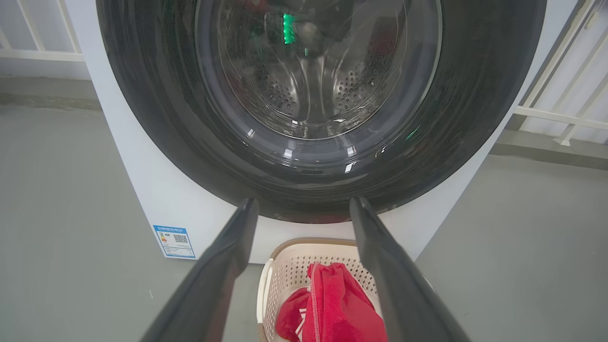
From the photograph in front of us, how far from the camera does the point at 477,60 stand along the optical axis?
27.1 centimetres

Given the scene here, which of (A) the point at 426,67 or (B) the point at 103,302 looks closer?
(A) the point at 426,67

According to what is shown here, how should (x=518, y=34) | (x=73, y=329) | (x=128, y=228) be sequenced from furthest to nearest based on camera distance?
(x=128, y=228)
(x=73, y=329)
(x=518, y=34)

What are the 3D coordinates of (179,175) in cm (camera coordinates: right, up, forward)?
(-21.4, 0.9, 39.3)

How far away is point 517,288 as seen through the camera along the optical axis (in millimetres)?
654

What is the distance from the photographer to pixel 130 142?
13.69 inches

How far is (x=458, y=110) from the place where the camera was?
12.25 inches

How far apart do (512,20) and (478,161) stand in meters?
0.19

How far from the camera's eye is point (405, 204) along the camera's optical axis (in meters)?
0.41

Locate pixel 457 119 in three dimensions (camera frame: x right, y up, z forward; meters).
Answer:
(0.215, 0.086, 0.317)

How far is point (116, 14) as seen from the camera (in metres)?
0.21

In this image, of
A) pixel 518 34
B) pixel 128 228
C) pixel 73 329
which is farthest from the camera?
pixel 128 228

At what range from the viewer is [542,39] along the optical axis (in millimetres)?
249

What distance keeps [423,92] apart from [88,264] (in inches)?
28.27

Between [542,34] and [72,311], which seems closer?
[542,34]

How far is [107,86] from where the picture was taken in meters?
0.29

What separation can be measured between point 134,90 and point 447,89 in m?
0.40

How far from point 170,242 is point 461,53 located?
24.15 inches

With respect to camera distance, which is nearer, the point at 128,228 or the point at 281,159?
the point at 281,159

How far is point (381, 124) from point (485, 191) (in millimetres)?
1034

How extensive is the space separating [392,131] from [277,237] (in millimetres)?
317

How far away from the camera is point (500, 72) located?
10.44 inches

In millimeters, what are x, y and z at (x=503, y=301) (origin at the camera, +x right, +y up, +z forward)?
(552, -336, 605)
